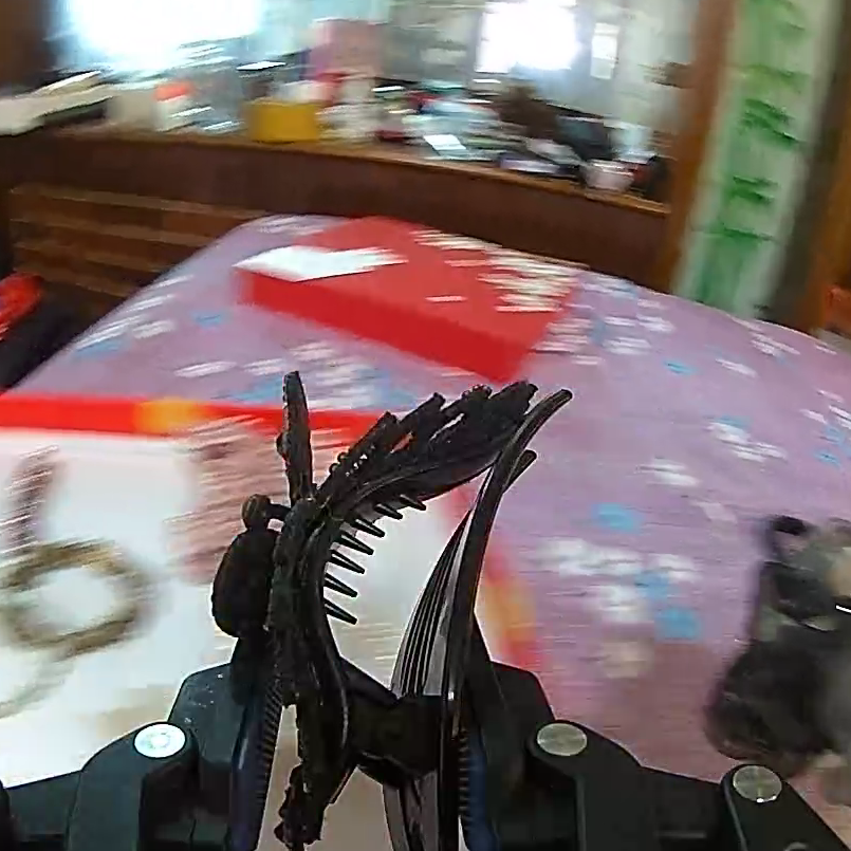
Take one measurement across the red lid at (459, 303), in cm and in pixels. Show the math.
True size: about 29.1 cm
Endpoints: (266, 251), (586, 338)
Size in the image = sqrt((586 - 266)^2 + (338 - 251)^2) = 332 px
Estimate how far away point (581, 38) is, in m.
0.805
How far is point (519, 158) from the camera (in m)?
0.795
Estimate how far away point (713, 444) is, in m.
0.422
